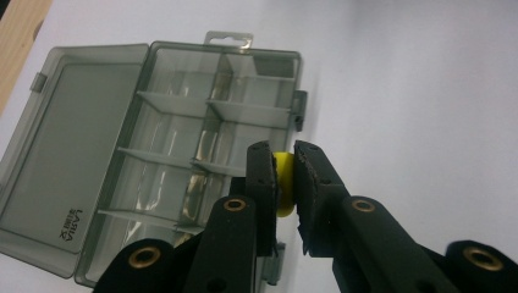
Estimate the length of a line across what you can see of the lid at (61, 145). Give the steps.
Physical size ≈ 20.6 cm
Edges: (23, 260), (95, 46)
Size in pixels = √((95 - 23)² + (260 - 46)²) = 226 px
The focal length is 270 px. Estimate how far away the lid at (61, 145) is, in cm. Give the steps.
Depth = focal length × physical size / size in pixels = 270 × 20.6 / 226 = 24.6 cm
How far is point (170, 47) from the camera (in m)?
0.227
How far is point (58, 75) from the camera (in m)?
0.278
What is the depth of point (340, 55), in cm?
24.7
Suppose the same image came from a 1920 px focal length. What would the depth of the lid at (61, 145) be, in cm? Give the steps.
Depth = focal length × physical size / size in pixels = 1920 × 20.6 / 226 = 175.0 cm
